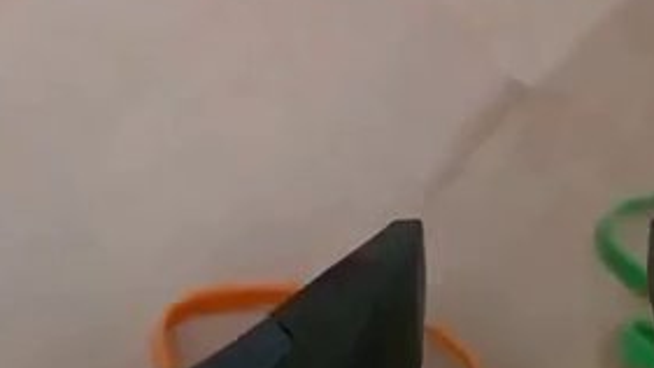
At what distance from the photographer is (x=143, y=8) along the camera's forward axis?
173 mm

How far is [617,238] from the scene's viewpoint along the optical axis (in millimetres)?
171

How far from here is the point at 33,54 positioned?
17.0 cm

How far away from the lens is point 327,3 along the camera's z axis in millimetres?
176

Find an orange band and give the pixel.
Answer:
(217, 317)

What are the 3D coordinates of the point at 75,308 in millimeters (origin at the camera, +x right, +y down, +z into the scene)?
(-48, 24, 162)

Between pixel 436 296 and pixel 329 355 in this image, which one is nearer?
pixel 329 355

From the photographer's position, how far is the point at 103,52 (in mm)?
171

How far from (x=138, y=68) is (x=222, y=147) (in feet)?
0.08

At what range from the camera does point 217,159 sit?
168 mm

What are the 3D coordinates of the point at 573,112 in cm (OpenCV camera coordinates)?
(5.9, -1.7, 17.5)

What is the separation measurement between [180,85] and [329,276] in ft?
0.31

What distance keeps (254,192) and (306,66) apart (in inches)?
1.20

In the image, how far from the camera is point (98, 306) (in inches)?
6.40

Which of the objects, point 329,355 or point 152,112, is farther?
point 152,112

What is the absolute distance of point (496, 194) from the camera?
0.17m

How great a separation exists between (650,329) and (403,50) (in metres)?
0.09
